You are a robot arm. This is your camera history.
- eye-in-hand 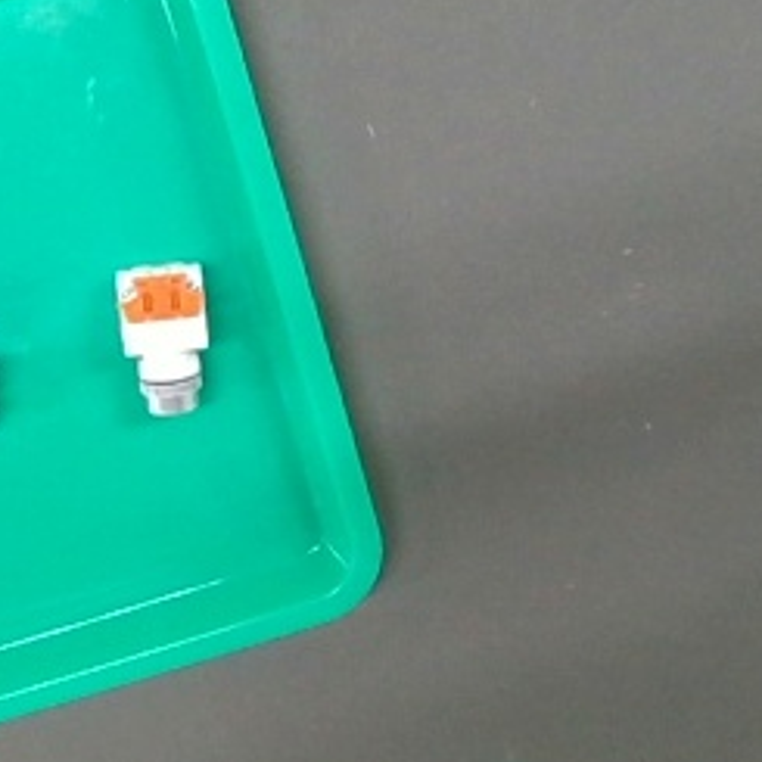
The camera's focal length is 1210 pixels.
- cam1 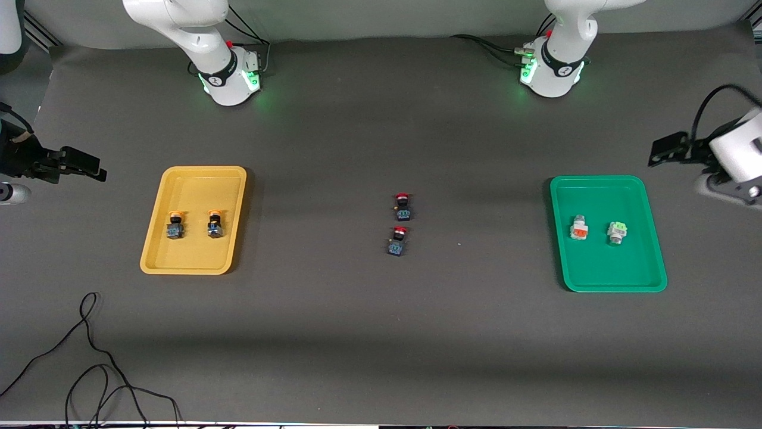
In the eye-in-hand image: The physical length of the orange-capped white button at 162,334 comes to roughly 68 mm.
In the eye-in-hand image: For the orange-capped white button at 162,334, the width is 37 mm.
